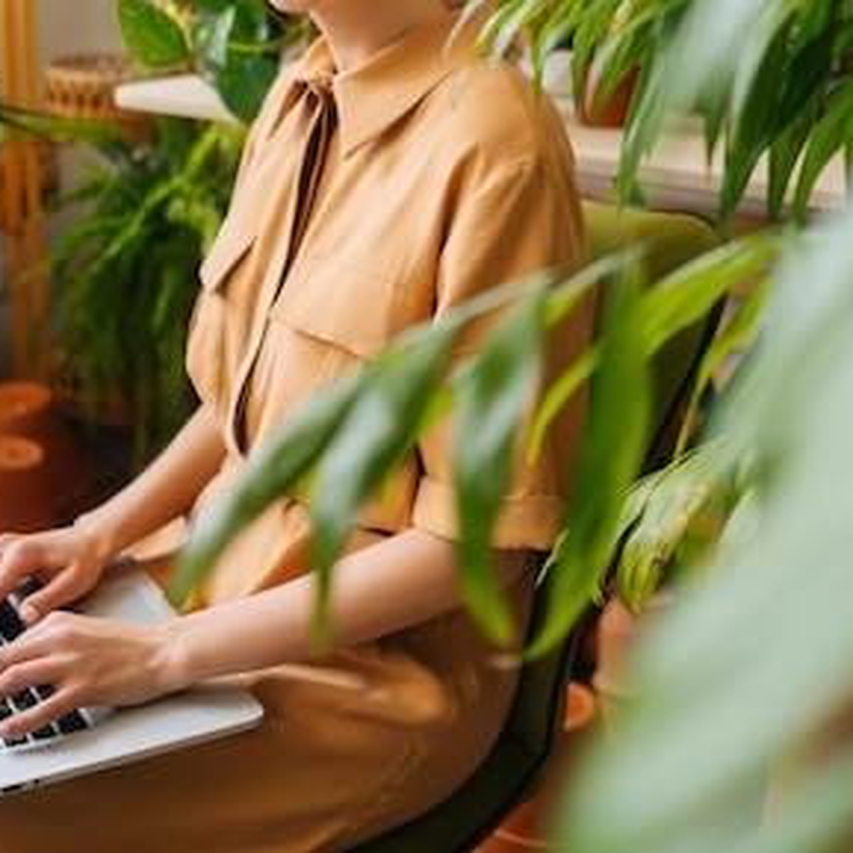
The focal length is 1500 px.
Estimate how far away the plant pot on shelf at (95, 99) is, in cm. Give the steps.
Opposite edges: (43, 67), (153, 131)
Actual size ~ 21.5 cm
Size in the image = sqrt((153 - 43)**2 + (131 - 67)**2) = 127 px
Depth = focal length * actual size / size in the image = 1500 * 21.5 / 127 = 253.9 cm
